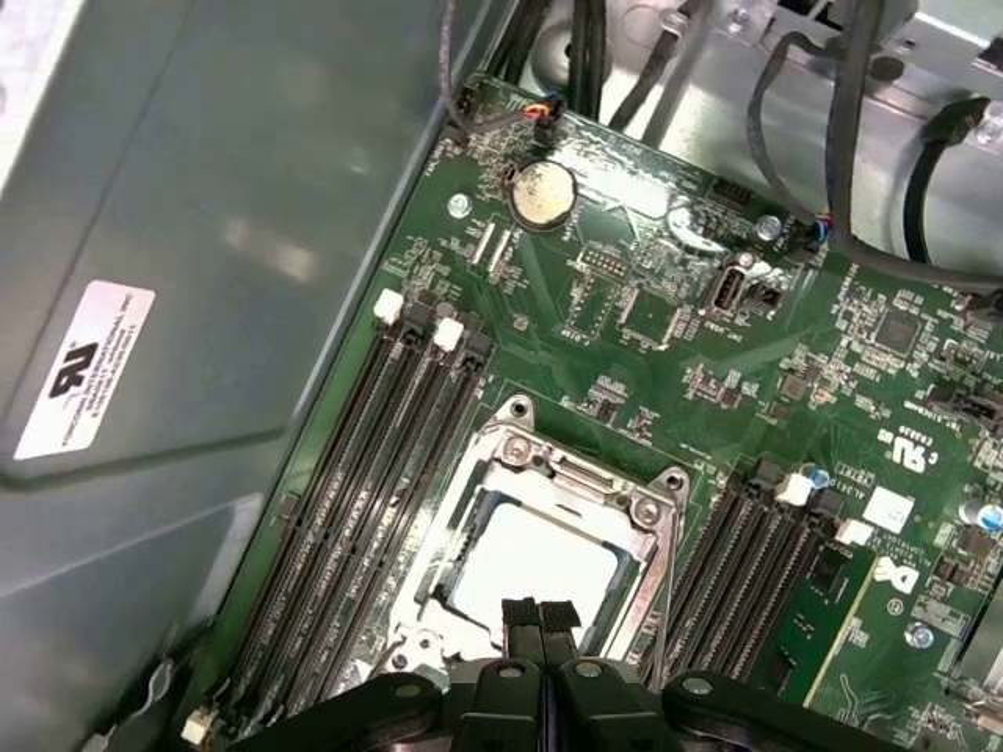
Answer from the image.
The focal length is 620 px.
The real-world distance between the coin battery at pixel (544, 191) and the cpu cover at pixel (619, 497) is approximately 0.101 m.
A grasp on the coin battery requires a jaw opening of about 0.021 m.
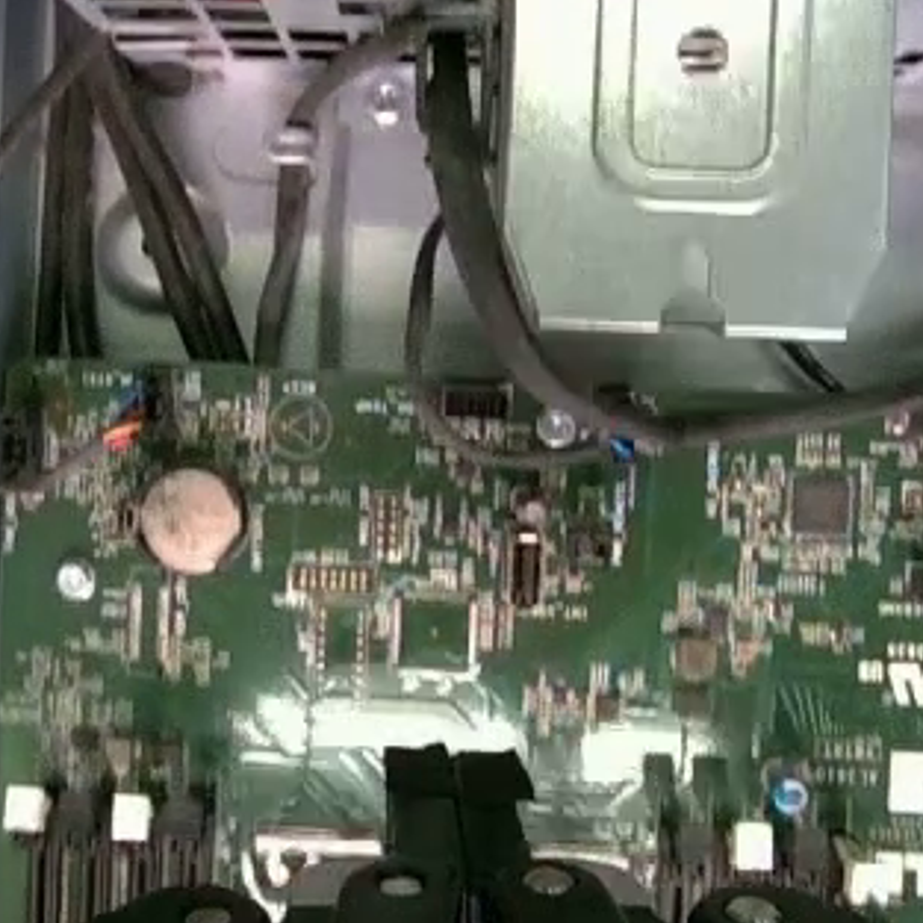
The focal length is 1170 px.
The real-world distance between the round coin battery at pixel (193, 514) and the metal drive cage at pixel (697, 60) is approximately 0.130 m.
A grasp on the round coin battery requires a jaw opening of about 0.020 m.
